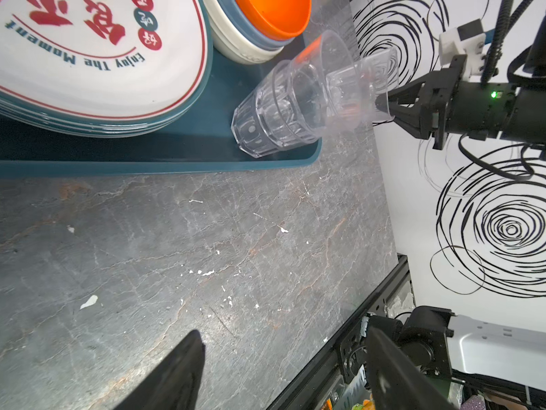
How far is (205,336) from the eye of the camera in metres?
0.242

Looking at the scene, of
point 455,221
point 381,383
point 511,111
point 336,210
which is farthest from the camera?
point 455,221

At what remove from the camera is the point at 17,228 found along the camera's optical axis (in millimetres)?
168

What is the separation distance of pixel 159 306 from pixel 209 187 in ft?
0.399

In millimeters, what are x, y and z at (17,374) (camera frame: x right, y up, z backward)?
(-167, -104, -159)

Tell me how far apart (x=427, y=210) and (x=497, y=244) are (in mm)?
161

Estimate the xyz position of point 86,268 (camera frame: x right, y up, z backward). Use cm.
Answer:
(-14.6, -4.7, -18.8)

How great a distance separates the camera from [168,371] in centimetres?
7.2

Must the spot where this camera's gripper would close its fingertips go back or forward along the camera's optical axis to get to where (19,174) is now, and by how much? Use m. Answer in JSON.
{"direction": "forward", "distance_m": 0.028}

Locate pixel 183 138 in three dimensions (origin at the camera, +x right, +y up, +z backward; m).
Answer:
(-0.094, 0.065, -0.250)

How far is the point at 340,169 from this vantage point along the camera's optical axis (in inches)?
18.43

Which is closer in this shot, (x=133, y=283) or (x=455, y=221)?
(x=133, y=283)

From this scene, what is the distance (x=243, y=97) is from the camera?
0.313m

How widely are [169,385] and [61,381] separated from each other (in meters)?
0.171

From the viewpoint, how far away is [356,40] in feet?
1.973

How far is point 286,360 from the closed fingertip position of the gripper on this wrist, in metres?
0.260

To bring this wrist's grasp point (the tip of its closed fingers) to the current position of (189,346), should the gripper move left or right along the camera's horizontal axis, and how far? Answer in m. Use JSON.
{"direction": "left", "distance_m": 0.035}

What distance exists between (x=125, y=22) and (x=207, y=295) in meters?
0.244

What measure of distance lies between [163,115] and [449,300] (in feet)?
2.522

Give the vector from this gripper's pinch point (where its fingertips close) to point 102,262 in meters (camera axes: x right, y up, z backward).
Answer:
(-0.144, 0.008, -0.102)

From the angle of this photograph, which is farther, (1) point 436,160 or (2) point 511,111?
(1) point 436,160

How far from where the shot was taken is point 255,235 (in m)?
0.302

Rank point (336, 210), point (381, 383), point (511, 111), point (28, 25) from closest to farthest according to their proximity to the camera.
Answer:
point (381, 383) → point (28, 25) → point (511, 111) → point (336, 210)

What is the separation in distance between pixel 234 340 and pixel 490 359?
0.336 m

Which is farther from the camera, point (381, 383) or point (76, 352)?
point (76, 352)

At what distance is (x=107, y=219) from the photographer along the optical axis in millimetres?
202

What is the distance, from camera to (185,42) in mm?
227
